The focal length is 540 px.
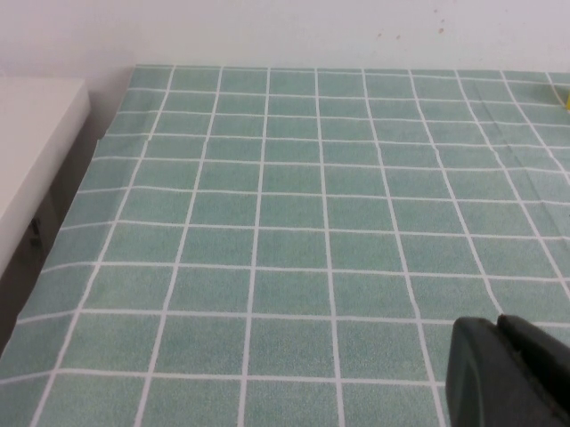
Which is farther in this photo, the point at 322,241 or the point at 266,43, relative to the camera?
the point at 266,43

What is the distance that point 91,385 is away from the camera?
1.006ft

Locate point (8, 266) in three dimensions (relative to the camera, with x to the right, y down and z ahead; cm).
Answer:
(-20.9, 3.6, 41.1)

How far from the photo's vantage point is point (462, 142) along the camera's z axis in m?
0.514

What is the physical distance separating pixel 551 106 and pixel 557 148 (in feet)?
0.284

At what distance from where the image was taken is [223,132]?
0.507 meters

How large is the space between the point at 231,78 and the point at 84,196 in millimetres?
231

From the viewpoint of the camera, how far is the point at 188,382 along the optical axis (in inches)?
12.29

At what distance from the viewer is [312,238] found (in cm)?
40.5

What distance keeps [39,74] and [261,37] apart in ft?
0.801

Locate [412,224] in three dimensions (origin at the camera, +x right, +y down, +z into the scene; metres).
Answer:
(0.098, 0.005, 0.423)

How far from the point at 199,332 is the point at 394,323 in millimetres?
125

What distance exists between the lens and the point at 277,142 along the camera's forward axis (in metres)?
0.500

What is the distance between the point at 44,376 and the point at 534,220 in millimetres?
368

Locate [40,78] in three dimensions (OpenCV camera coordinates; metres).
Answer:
(-0.255, -0.145, 0.565)

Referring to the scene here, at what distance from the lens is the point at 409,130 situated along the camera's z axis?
1.727 ft

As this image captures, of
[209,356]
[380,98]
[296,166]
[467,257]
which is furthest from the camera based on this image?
[380,98]

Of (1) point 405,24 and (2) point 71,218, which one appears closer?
(2) point 71,218

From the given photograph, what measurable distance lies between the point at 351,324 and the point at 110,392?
0.149 metres

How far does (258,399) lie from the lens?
0.307 m

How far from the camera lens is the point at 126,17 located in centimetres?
55.5

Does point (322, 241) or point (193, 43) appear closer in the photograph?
point (322, 241)

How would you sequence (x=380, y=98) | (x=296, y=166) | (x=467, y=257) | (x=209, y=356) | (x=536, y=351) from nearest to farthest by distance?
(x=536, y=351)
(x=209, y=356)
(x=467, y=257)
(x=296, y=166)
(x=380, y=98)
